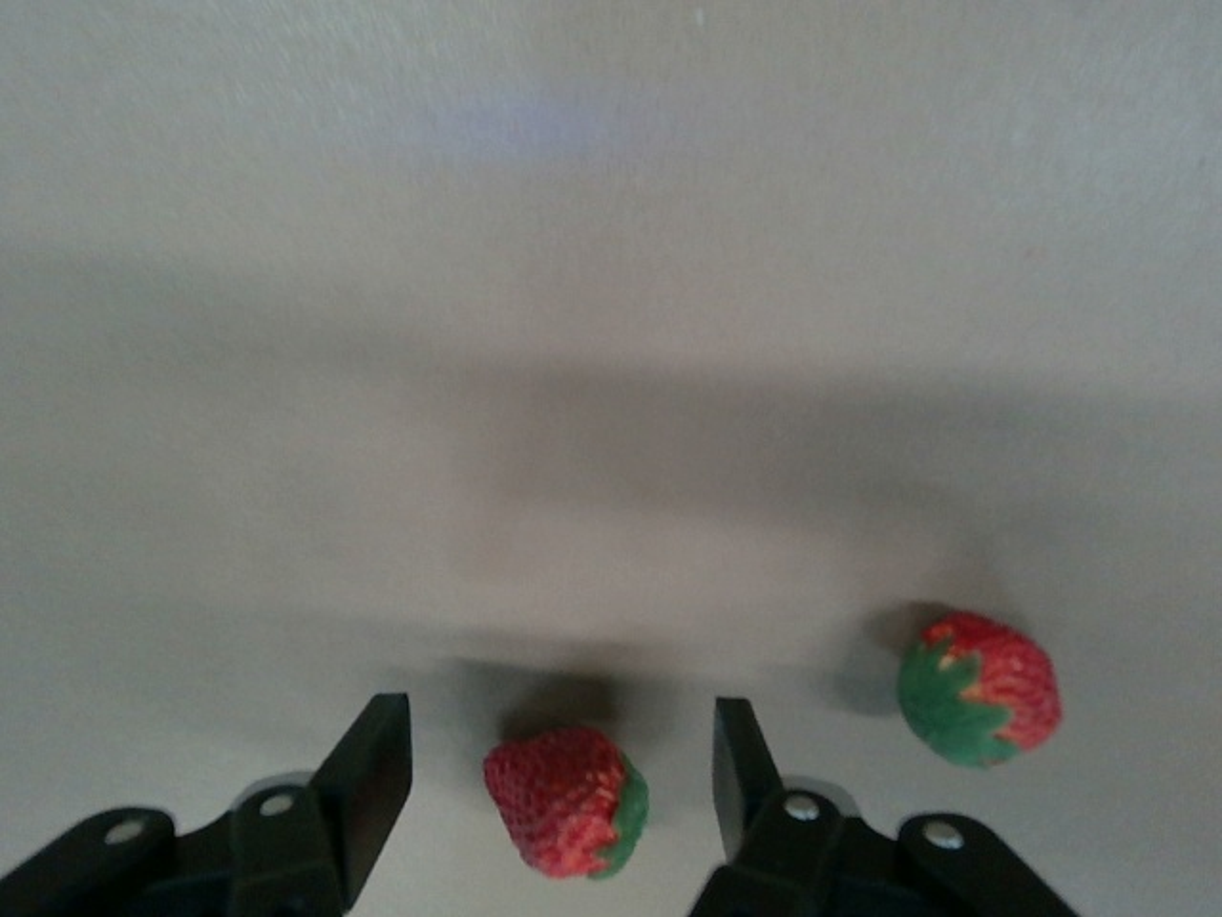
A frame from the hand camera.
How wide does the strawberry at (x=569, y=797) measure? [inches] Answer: 1.2 in
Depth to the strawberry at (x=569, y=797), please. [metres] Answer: 0.156 m
